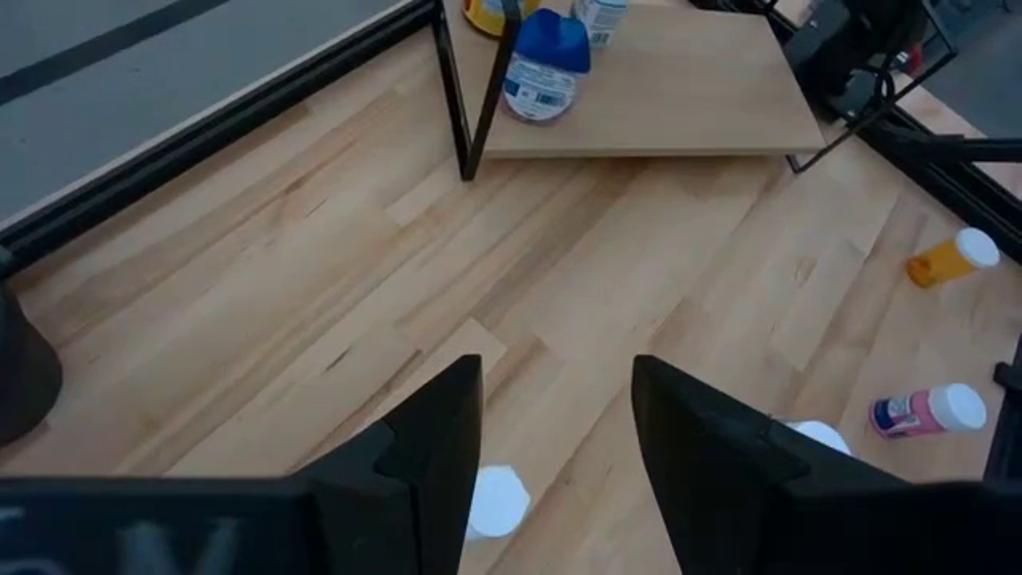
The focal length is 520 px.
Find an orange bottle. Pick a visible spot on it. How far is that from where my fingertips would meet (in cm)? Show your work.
Where the fingertips would meet: pixel (562, 382), depth: about 11.0 cm
Orange bottle: pixel (950, 257), depth: about 54.2 cm
Ahead = object depth - fingertip depth = 54.2 - 11.0 = 43.2 cm
Right of the fingertips: about 45.2 cm
Down from the fingertips: about -5.5 cm
Distance = sqrt(ahead^2 + right^2 + down^2) = sqrt(43.2^2 + 45.2^2 + (-5.5)^2) = 62.8 cm
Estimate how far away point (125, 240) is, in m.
0.384
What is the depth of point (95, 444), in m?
0.332
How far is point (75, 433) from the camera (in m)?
0.331
